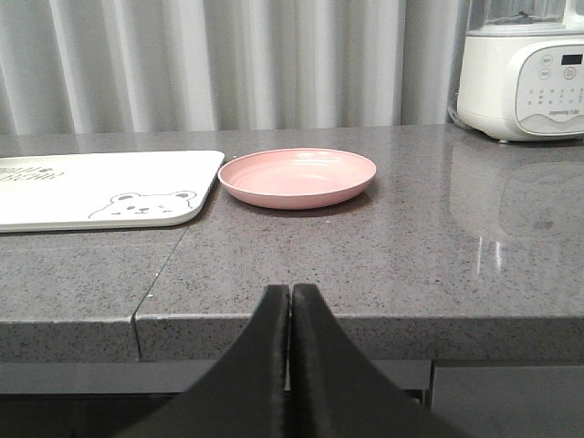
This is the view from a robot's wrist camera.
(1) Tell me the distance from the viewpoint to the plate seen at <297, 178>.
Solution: 0.594 m.
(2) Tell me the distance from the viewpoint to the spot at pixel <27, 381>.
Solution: 0.370 m.
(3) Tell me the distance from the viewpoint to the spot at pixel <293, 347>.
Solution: 0.100 m.
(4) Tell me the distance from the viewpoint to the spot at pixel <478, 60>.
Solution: 0.733 m.
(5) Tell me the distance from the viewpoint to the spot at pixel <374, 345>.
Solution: 0.334 m.
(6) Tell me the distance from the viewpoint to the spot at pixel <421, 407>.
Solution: 0.068 m.
